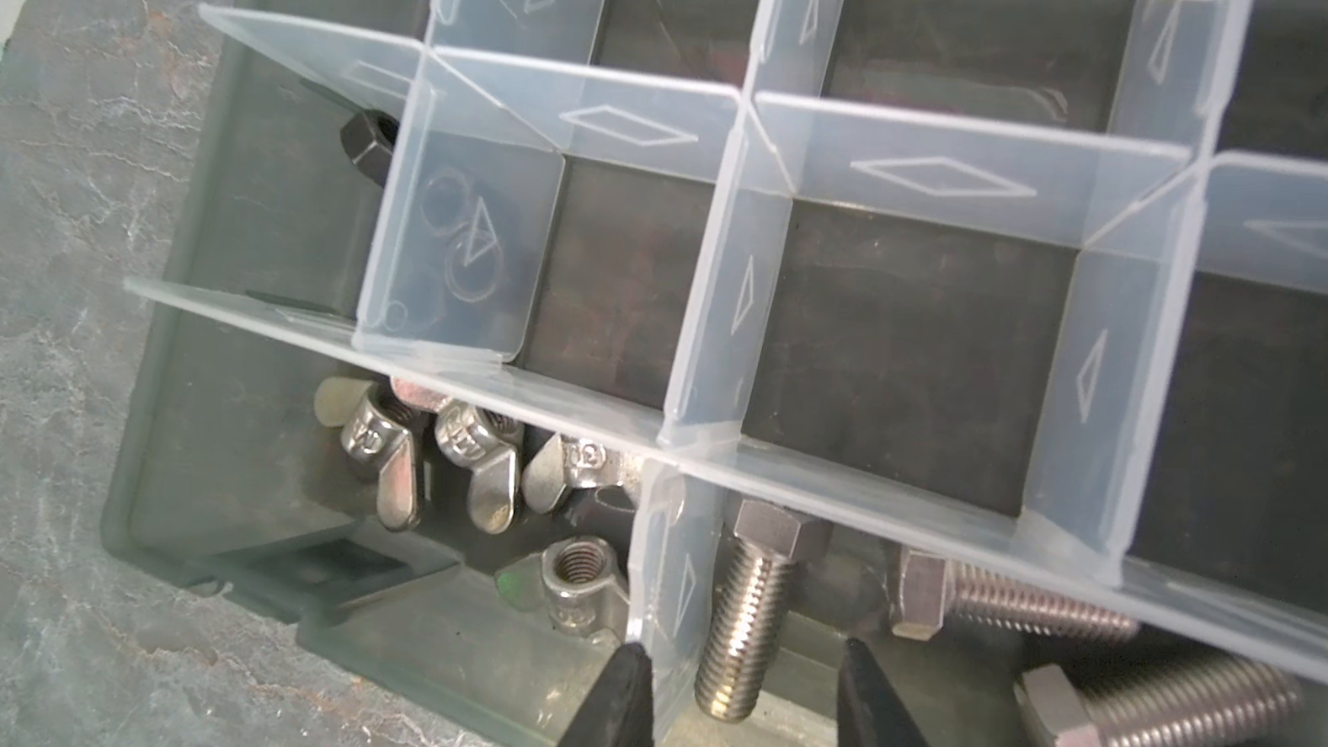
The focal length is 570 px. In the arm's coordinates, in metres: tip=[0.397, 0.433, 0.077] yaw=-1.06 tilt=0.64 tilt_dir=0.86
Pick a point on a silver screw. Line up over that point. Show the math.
Silver screw: pixel (749, 603)
Going straight down, the gripper lands at: (780, 614)
Offset right in the picture ~ -0.007 m
Offset up in the picture ~ 0.003 m
Picture right, in the arm's axes = (cos(yaw), sin(yaw)) = (cos(-1.06), sin(-1.06)) = (0.489, -0.872)
Picture up, in the arm's axes = (-sin(yaw), cos(yaw)) = (0.872, 0.489)
Move = offset right * picture right + offset up * picture up = -0.007 * (0.489, -0.872) + 0.003 * (0.872, 0.489) = (-0.001, 0.008) m
Goal = tip + move = (0.397, 0.433) + (-0.001, 0.008) = (0.396, 0.441) m
Distance to move = sqrt((-0.001)**2 + 0.008**2) = 0.008 m
Lined up already (within 0.02 m)? 0.008 < 0.02, so yes
